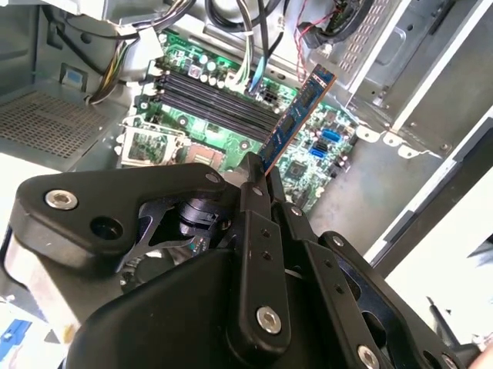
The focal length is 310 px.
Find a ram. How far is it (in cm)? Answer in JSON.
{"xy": [296, 115], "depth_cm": 14.4}
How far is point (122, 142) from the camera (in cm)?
32.2
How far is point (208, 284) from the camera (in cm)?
7.3
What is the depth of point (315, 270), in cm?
8.5
